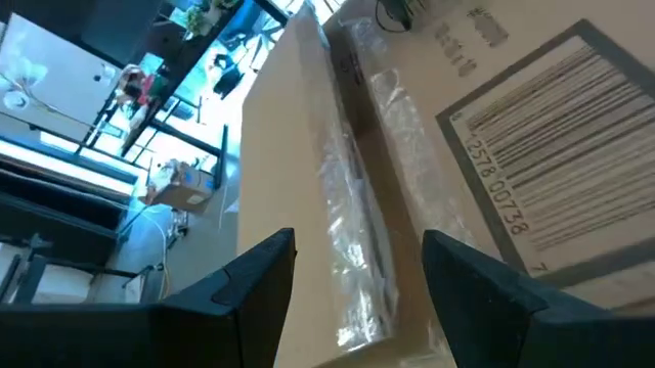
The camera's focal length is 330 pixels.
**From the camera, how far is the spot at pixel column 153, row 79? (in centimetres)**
The depth is 231.1 centimetres.

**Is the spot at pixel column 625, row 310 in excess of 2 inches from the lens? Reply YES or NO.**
YES.

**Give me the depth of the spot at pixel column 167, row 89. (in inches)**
Depth: 84.6 inches.

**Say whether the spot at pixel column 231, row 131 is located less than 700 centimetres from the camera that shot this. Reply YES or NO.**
YES.

